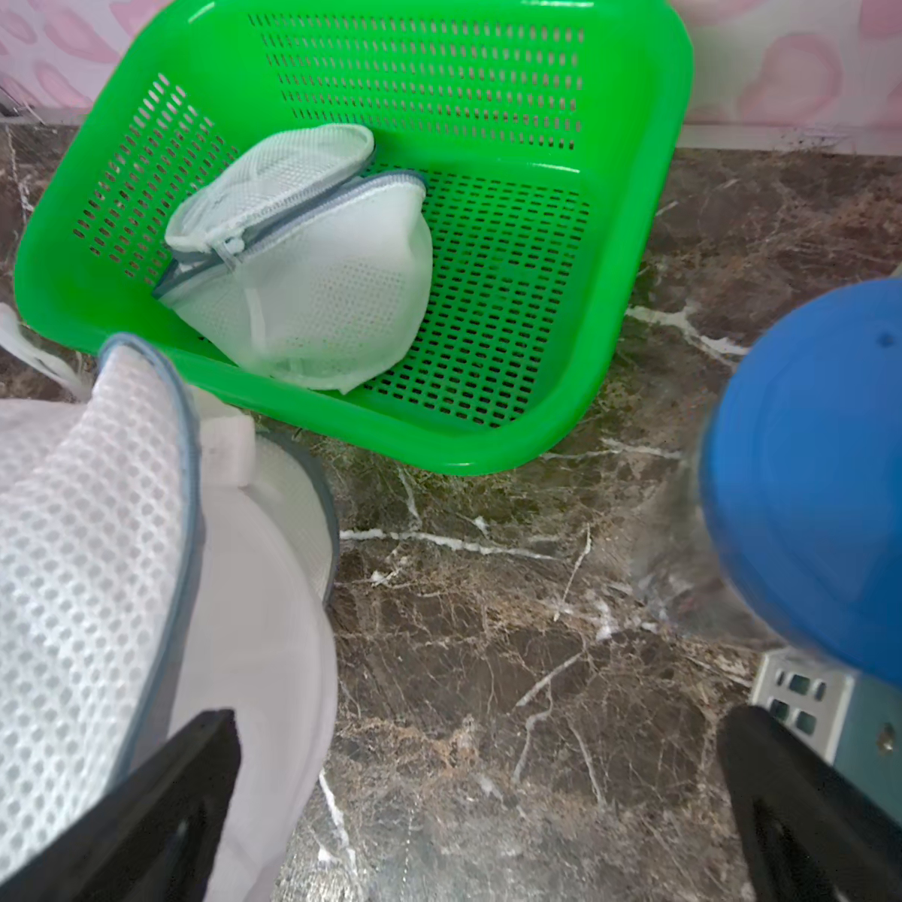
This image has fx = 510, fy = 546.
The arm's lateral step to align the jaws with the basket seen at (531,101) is 0.035 m right.
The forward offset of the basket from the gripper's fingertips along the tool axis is 0.327 m.
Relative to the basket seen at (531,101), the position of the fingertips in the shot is lower.
